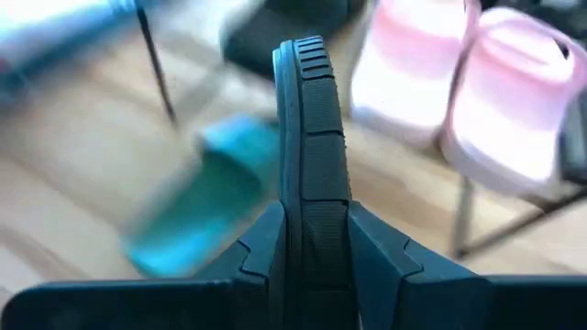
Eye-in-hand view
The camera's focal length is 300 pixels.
Q: depth from camera for the black slide located at (307, 137)
A: 10.7 cm
Q: Tell me the distance from the viewpoint to the spot at pixel (253, 154).
A: 35.5 cm
Q: what is distance of the spot at pixel (64, 216) to the camera
A: 32.4 cm
Q: camera-to-spot at pixel (441, 210) minus camera-to-spot at pixel (67, 248)?
A: 7.5 cm
Q: is the spot at pixel (437, 270) behind the spot at pixel (17, 27) depth-wise
A: No
Q: Find the real distance, not the image one, between the black slide located at (307, 137) and the spot at pixel (67, 248).
A: 32.3 cm
